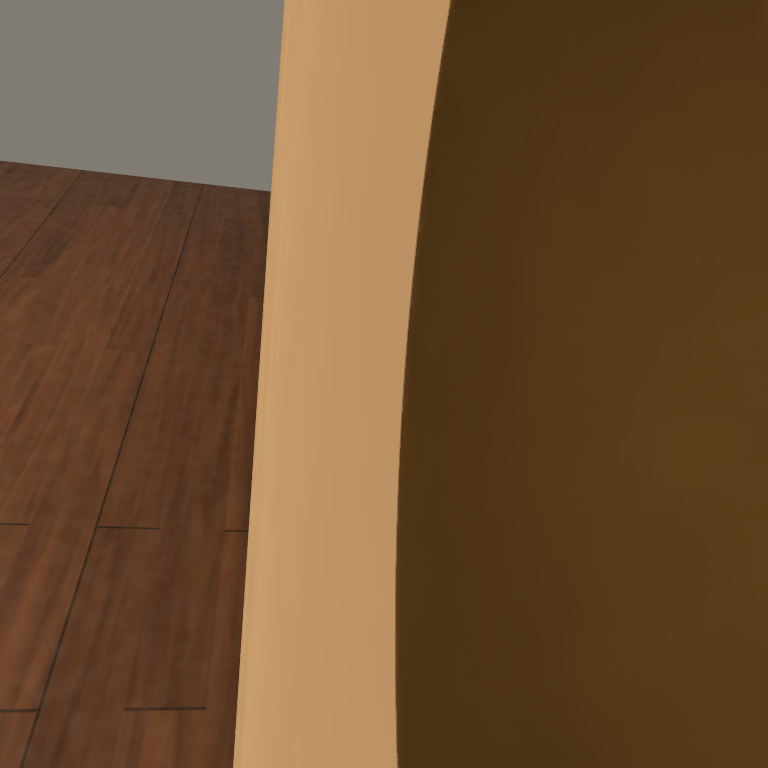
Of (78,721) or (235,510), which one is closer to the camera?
(78,721)

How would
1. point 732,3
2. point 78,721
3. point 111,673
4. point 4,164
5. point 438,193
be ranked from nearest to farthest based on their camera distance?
point 732,3, point 438,193, point 78,721, point 111,673, point 4,164

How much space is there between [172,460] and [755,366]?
1.585 meters

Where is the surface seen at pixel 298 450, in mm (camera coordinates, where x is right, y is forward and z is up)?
(-8, 63, -6)

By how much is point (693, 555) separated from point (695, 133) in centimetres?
15.4

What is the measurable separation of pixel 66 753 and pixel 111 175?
8.815 ft

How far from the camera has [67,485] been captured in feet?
5.095

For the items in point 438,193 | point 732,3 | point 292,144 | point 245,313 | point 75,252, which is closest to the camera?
point 292,144

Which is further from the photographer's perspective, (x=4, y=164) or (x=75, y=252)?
(x=4, y=164)

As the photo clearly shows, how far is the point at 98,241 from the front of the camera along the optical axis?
2.600 m

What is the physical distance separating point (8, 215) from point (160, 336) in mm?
1044

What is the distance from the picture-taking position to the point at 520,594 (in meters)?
0.401

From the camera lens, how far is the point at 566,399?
1.176 feet

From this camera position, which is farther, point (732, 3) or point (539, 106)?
point (539, 106)

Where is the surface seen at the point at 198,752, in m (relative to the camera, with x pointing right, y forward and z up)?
(-0.291, 1.116, -0.579)

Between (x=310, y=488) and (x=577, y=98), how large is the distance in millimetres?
373

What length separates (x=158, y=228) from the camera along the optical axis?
2.780 m

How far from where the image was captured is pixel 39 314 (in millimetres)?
2120

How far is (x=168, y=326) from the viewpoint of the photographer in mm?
2176

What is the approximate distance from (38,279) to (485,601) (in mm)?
2237

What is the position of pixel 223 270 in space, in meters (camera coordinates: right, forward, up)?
(-0.578, 2.559, 0.409)

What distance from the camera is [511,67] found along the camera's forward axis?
0.478 metres

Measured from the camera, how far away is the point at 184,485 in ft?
5.279
